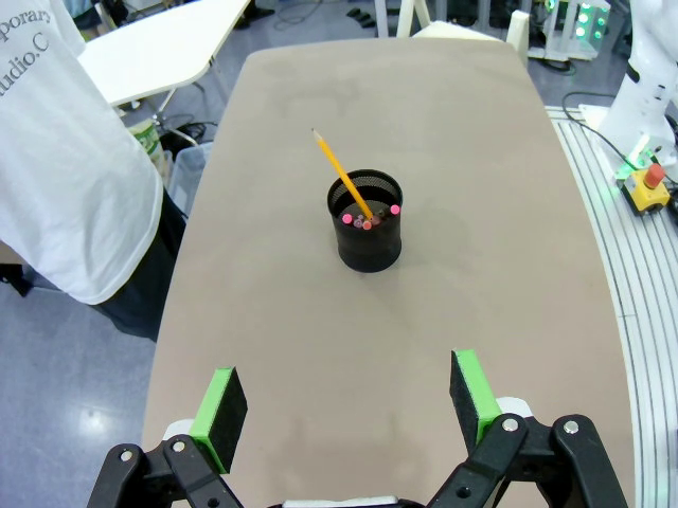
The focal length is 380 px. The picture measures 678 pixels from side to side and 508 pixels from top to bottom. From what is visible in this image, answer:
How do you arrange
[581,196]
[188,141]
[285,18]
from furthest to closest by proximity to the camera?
[285,18]
[188,141]
[581,196]

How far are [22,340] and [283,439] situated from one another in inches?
84.24

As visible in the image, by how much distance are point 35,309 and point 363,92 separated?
7.049ft

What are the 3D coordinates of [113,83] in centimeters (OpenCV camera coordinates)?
(-63.6, -50.2, 85.7)

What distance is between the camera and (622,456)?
0.321m

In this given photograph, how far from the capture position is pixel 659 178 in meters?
0.540

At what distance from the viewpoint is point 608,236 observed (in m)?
0.604

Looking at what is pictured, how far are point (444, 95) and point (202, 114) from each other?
2074mm

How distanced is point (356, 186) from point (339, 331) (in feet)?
0.562

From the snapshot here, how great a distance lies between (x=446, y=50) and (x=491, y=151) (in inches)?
12.42

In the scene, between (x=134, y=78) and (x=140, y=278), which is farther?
(x=134, y=78)

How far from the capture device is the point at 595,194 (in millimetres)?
650

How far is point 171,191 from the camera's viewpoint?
1.700 meters

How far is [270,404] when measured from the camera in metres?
0.415

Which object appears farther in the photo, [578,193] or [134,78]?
[134,78]

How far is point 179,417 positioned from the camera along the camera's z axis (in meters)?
0.416

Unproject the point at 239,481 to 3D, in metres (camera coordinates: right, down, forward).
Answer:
(-0.115, 0.246, 0.375)

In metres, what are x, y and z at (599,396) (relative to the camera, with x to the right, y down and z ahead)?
(0.304, 0.158, 0.363)

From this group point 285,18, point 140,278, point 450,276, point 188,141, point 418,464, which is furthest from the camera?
point 285,18

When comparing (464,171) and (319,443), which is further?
(464,171)

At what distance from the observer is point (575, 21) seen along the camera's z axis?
203.0 cm

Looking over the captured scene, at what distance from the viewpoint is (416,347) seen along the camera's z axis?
42.8 centimetres

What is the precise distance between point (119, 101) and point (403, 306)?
864mm
